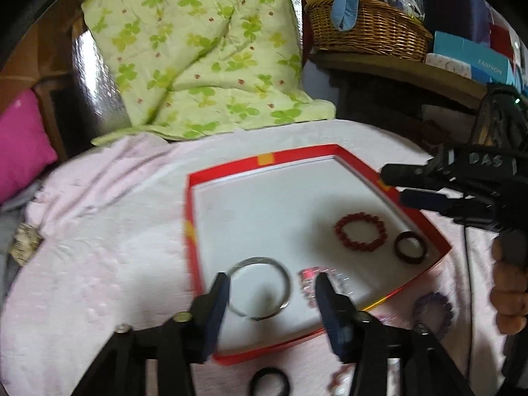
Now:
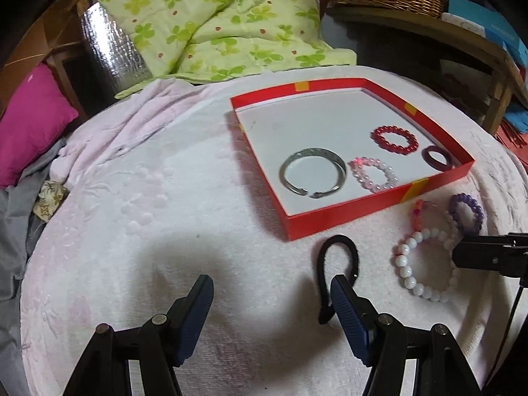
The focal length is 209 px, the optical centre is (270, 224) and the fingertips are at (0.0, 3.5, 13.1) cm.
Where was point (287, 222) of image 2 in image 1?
[218, 358]
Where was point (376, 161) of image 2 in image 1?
[330, 270]
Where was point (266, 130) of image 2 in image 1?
[219, 220]
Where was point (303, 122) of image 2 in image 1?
[258, 211]
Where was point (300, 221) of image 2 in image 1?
[232, 357]
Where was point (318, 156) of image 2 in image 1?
[265, 264]
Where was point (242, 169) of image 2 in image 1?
[189, 272]
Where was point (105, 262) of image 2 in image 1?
[70, 342]
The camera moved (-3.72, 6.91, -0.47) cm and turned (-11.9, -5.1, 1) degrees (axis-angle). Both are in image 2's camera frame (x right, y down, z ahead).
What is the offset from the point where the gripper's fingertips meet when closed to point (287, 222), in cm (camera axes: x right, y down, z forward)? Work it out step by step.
In image 1: (218, 358)
Lens distortion: too large to triangulate
Depth by eye ≈ 14.4 cm
Right of the camera = (x - centre x) * depth / focal length = (287 - 270) * 14.4 / 209 = 1.2 cm
Down from the camera = (y - centre y) * depth / focal length = (222 - 224) * 14.4 / 209 = -0.1 cm
Offset = (right, down, depth) - fingertips = (1.2, -0.1, 14.4) - (0.0, 3.5, 13.1) = (1.2, -3.6, 1.3) cm
Between the fingers? no
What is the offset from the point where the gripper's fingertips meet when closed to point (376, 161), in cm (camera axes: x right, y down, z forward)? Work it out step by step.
In image 1: (330, 270)
Lens distortion: too large to triangulate
Depth by eye ≈ 19.3 cm
Right of the camera ≈ 11.2 cm
Down from the camera ≈ -6.6 cm
Offset = (right, down, depth) - fingertips = (11.2, -6.6, 19.3) - (0.0, 3.5, 13.1) = (11.2, -10.1, 6.2) cm
Between the fingers? no
